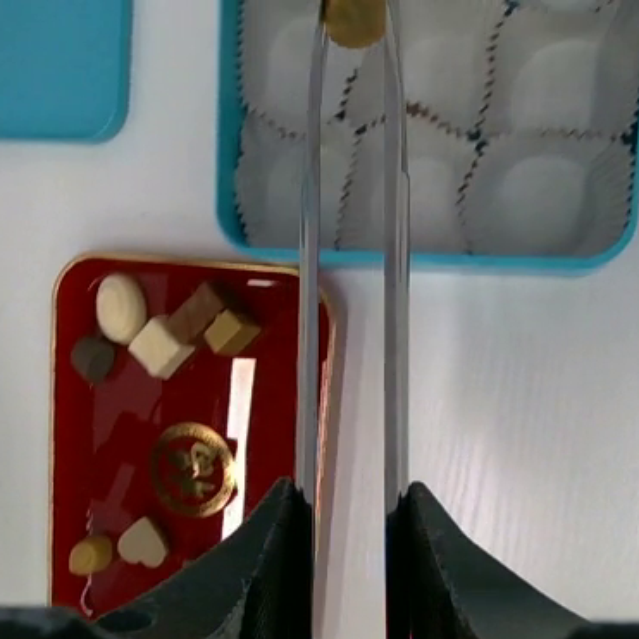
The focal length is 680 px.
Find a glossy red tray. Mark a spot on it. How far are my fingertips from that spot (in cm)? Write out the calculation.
Where the fingertips would meet: at (351, 494), depth ≈ 14.9 cm
Glossy red tray: at (130, 431), depth ≈ 39.4 cm
Forward = object depth - fingertip depth = 39.4 - 14.9 = 24.5 cm
Right of the fingertips ≈ -13.5 cm
Down from the fingertips ≈ -0.7 cm
Straight-line distance = √(forward² + right² + down²) = √(24.5² + (-13.5)² + (-0.7)²) = 28.0 cm
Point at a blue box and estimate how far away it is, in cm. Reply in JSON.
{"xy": [229, 107], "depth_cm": 31.1}
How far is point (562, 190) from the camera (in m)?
0.317
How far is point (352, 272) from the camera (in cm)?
35.2
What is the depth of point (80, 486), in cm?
40.4
